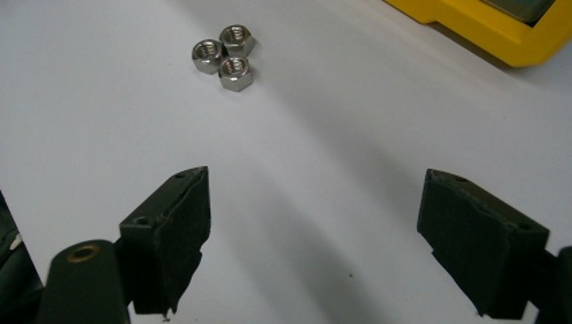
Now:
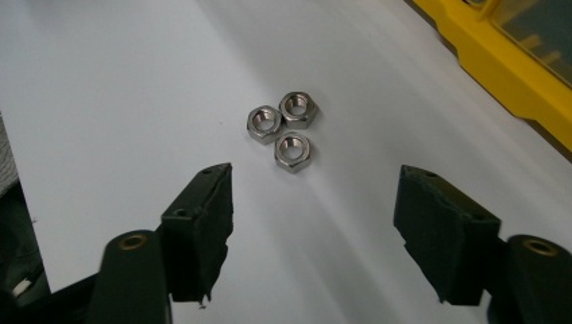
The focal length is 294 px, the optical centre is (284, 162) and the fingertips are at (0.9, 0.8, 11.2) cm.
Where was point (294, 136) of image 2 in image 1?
[235, 58]
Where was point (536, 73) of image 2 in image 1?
out of view
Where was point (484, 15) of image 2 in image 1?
out of view
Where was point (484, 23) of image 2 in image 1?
out of view
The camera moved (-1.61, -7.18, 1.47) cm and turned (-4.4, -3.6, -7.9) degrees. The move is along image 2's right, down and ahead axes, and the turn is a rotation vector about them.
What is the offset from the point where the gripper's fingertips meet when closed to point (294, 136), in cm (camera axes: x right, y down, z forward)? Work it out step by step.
Match in image 1: (235, 58)
Lens distortion: small
Without the rotation = (235, 58) rotated by (4.4, 3.6, 7.9) degrees = (269, 28)
Parallax in y = 28 - 136 = -108 px
Pixels from centre = 28 - 162 = -134 px
Depth = (focal length · move down - pixels from centre · move ahead) / parallax = (294 · (-7.18) - (-134) · 1.47) / (-108) = (-2110.92 - (-196.98)) / (-108) = -1913.94 / (-108) = 17.7 cm
Right of the camera = (x - centre x) · depth / focal length = (294 - 284) · 17.7 / 294 = 0.6 cm
Down from the camera = (y - centre y) · depth / focal length = (136 - 162) · 17.7 / 294 = -1.6 cm
Offset = (right, down, depth) - fingertips = (0.6, -1.6, 17.7) - (0.9, 0.8, 11.2) = (-0.3, -2.4, 6.5) cm
Is that point where the fingertips would close? no
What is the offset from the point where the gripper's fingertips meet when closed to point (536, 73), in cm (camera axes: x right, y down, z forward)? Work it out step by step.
Match in image 1: out of view, so can't triangulate
Depth ≈ 16.8 cm
Right of the camera ≈ 14.5 cm
Down from the camera ≈ -5.2 cm
Offset = (right, down, depth) - fingertips = (14.5, -5.2, 16.8) - (0.9, 0.8, 11.2) = (13.6, -6.0, 5.6) cm
Is that point where the fingertips would close? no
